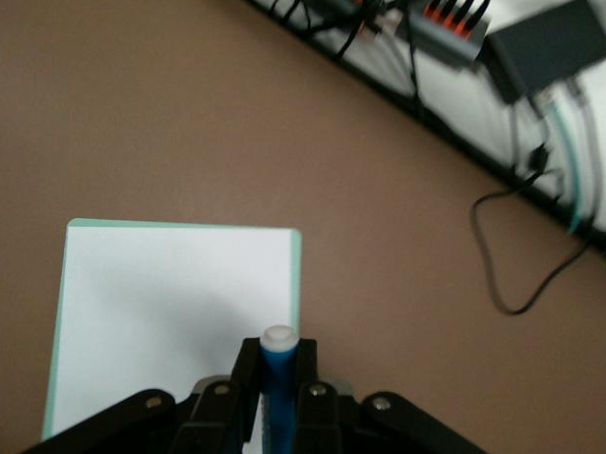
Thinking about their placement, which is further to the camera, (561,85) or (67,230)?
(561,85)

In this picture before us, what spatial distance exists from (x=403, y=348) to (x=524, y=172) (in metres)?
0.247

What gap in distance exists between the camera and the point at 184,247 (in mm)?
370

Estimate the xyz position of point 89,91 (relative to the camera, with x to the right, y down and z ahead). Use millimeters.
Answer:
(-213, -135, 378)

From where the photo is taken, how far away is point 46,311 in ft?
1.139

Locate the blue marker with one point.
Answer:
[279,366]

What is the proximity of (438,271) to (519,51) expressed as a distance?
10.46 inches

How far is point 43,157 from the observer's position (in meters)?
0.364

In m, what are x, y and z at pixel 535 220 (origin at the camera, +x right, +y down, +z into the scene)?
(0.265, -0.007, 0.427)

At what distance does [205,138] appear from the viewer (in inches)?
15.28

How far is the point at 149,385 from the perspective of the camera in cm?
34.9

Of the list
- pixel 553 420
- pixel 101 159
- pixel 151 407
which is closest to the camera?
pixel 151 407

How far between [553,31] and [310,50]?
286mm

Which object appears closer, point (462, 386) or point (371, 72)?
point (462, 386)

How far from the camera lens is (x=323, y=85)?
41.3cm

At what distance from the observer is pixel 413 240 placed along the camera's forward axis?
404 millimetres

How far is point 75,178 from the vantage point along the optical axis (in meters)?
0.366

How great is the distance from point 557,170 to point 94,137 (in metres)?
0.507
